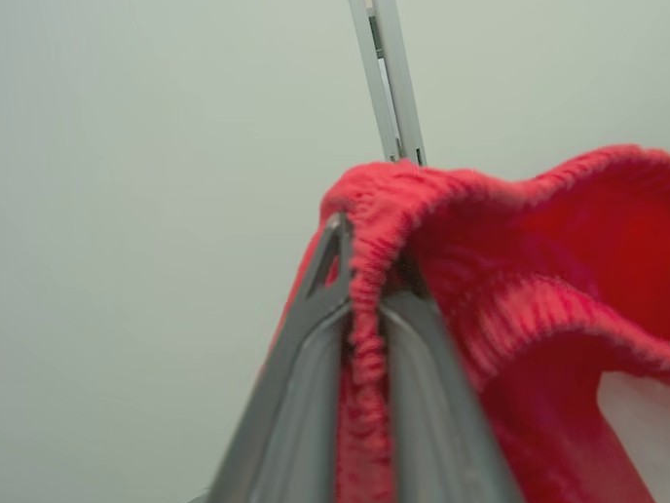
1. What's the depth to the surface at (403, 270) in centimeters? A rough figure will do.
Close to 8 cm.
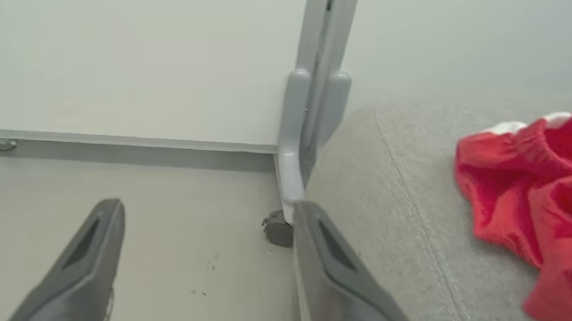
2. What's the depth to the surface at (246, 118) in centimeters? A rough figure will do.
Close to 78 cm.
